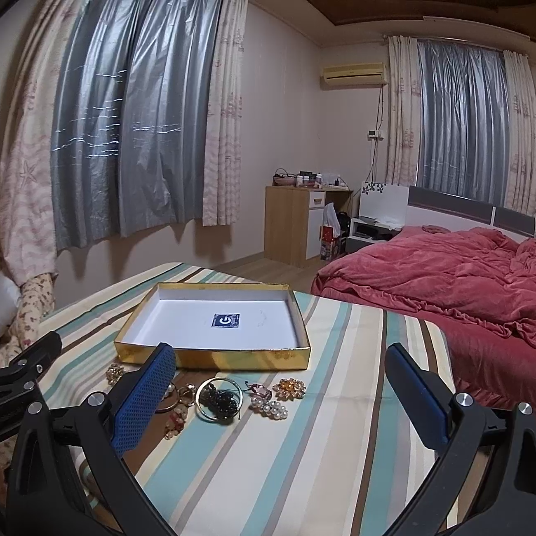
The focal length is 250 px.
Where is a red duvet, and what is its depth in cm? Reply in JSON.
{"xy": [487, 289], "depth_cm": 68.6}
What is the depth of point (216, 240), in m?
2.09
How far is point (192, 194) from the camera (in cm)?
172.2
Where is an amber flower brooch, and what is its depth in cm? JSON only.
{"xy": [289, 389], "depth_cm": 32.0}
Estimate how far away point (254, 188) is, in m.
2.27
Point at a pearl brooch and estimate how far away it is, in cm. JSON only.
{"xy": [271, 407], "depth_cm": 29.1}
